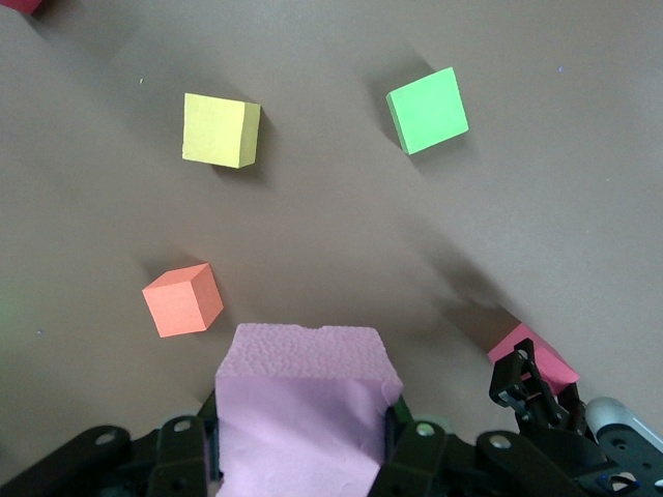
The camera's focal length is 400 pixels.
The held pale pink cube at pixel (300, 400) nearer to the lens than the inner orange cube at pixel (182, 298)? Yes
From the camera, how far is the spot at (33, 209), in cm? 49.7 cm
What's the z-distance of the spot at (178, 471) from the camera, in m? 0.089 m
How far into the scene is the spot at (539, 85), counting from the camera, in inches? 16.2 in
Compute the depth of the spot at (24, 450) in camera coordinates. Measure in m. 0.613 m
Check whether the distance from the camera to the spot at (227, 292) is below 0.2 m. No
